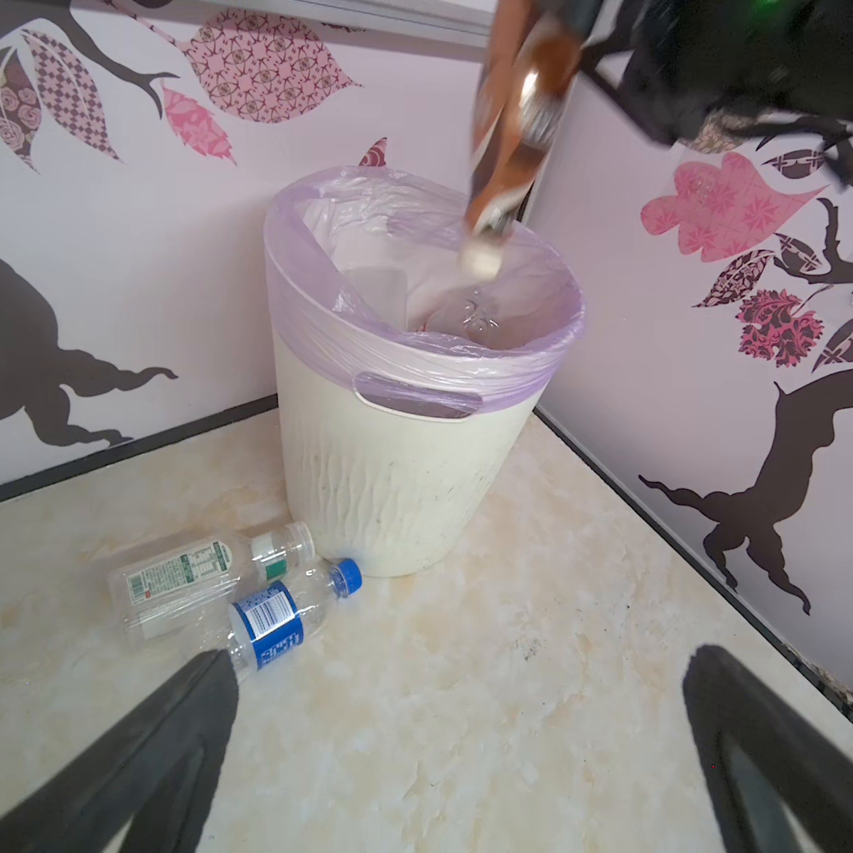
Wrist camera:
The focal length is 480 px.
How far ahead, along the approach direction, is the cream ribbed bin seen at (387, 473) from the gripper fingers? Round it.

Roughly 26 centimetres.

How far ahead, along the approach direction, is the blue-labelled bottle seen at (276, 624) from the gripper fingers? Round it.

Roughly 22 centimetres.

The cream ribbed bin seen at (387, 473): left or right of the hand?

The cream ribbed bin seen at (387, 473)? left.

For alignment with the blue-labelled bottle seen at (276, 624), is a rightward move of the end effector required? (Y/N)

N

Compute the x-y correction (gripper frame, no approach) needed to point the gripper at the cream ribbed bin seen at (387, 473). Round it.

To center the cream ribbed bin seen at (387, 473) on the tool axis, the gripper moves 5 centimetres to the left and 13 centimetres down.

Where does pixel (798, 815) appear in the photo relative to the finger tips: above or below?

Pixel (798, 815) appears below the finger tips in the photo.

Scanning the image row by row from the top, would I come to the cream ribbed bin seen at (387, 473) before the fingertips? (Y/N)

Y.

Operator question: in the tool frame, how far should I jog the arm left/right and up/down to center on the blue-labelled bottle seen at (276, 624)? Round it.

Shift 15 centimetres to the left and 24 centimetres down.

